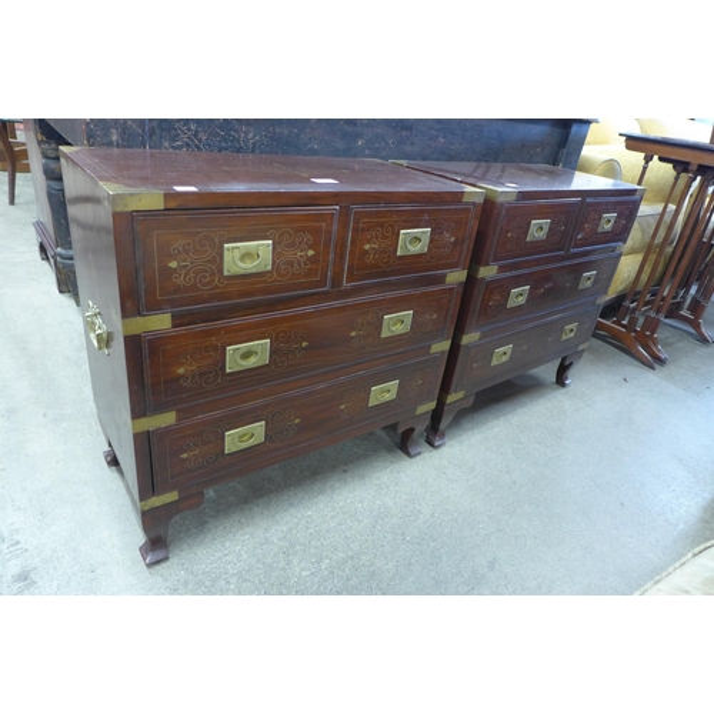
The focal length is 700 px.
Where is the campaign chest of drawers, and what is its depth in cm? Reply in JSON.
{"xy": [259, 309], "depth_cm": 124.2}
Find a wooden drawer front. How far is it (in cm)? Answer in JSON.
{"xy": [292, 346], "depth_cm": 132.1}
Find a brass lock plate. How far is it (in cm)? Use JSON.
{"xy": [247, 257], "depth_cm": 117.4}
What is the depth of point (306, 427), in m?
1.459
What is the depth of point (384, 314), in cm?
144.0
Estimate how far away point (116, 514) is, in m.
1.482
